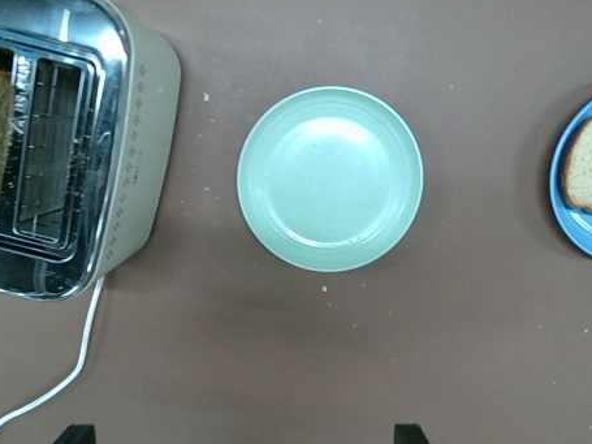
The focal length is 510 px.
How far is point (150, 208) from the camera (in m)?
0.54
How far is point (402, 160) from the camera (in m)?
0.54
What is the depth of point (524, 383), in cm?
60.8
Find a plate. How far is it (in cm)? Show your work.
Location: (331, 176)
Edge pixels: (264, 245), (396, 113)
Apparent span = √((396 − 264)² + (245 − 113)²) = 187 px
Real span ≈ 19.8 cm
Depth = focal length × real span ÷ apparent span = 510 × 19.8 ÷ 187 = 54.0 cm
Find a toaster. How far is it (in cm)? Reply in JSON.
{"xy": [96, 76], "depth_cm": 37.4}
